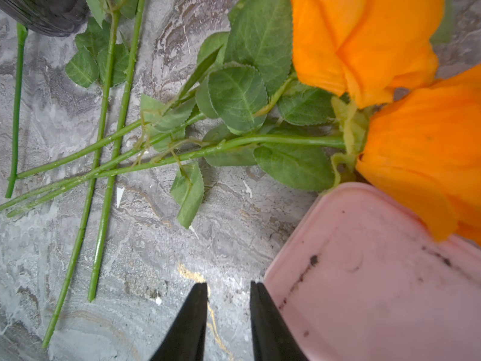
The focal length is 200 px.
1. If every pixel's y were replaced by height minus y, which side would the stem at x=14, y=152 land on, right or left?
left
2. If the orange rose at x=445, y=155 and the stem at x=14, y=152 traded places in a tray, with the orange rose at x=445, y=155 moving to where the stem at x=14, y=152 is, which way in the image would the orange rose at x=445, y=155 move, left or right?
left
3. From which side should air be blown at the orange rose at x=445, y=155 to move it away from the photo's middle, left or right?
left
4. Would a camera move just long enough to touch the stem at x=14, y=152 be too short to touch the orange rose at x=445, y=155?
no
